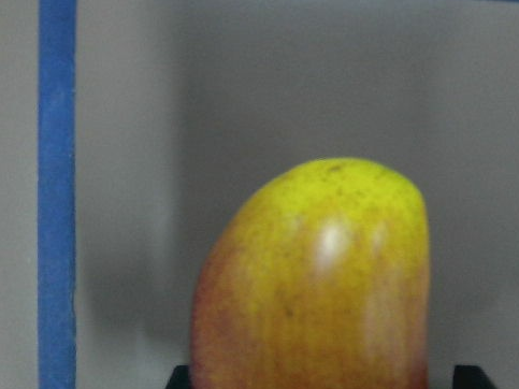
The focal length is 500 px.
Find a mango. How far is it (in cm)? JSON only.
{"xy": [317, 332], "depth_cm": 11.8}
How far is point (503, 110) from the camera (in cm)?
15.9
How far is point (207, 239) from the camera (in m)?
0.170
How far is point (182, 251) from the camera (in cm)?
17.0
